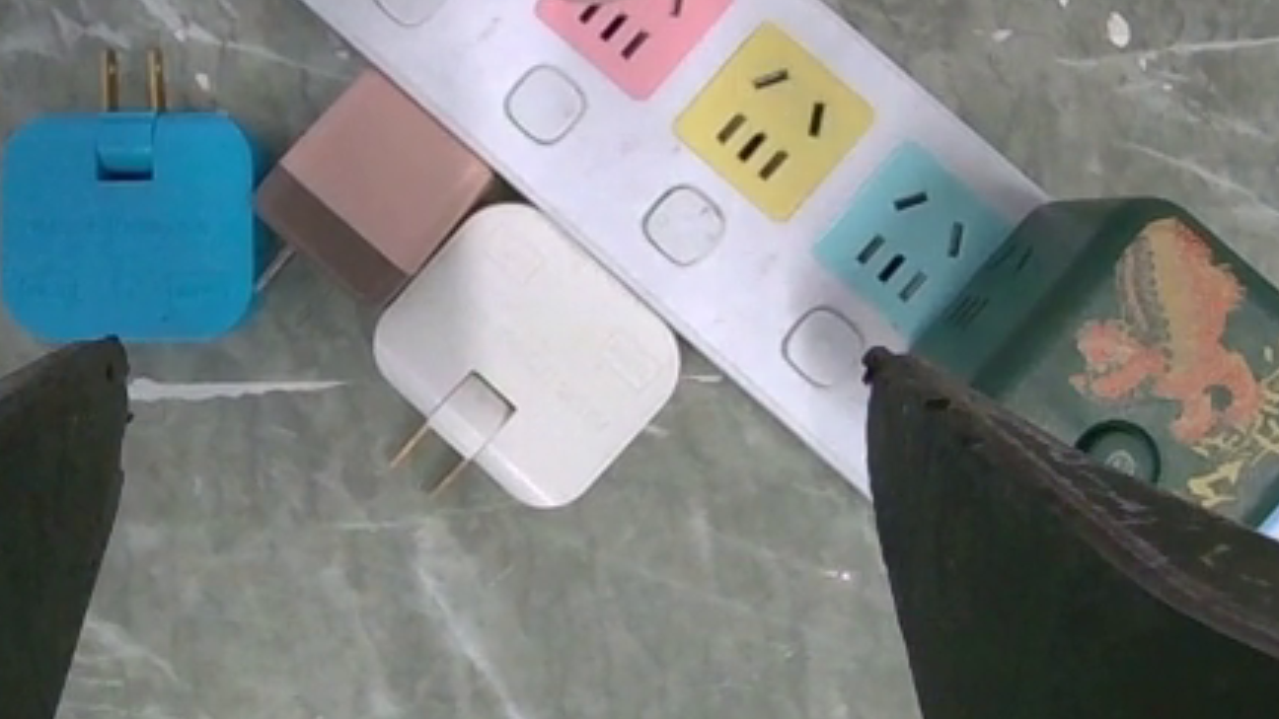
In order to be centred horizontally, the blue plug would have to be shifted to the right.
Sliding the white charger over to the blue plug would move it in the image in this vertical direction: up.
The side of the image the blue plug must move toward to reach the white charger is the right.
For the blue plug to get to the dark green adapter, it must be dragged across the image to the right.
